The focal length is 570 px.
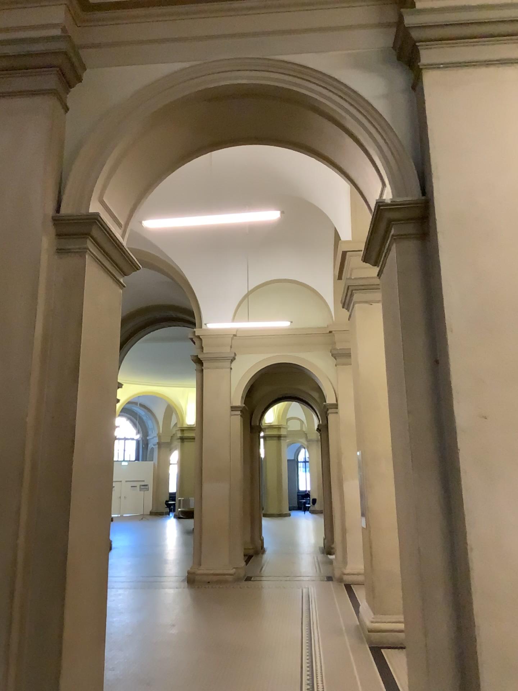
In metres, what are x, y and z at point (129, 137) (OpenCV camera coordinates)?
(-0.79, -1.23, 3.52)

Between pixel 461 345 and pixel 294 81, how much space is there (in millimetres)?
1857

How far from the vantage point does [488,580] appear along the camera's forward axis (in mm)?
2516

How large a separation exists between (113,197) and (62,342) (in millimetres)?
1070

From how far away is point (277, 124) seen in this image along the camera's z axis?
374cm

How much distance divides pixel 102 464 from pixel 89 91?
2.28 meters

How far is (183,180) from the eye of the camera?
4238mm

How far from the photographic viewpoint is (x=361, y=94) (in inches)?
133

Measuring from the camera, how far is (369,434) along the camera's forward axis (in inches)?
152

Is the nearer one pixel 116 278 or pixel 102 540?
pixel 102 540

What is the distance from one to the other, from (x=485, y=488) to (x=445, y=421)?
37 centimetres

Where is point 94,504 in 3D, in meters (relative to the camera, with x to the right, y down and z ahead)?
(-0.94, 0.96, 3.30)

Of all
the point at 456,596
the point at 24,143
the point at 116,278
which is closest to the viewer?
the point at 456,596

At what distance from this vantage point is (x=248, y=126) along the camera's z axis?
3.83 m

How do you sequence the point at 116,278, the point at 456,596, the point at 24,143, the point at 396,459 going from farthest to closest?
the point at 116,278 > the point at 24,143 > the point at 396,459 > the point at 456,596

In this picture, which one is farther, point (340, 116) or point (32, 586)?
point (340, 116)

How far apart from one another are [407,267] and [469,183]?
1.76 ft

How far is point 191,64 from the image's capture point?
3541 mm

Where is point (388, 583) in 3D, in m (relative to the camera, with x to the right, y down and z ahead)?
(0.78, 1.46, 3.43)

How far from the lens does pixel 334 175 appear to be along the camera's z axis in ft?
13.0

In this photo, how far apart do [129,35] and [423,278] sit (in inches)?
93.6

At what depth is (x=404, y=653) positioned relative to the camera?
310 cm

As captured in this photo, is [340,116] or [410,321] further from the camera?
[340,116]
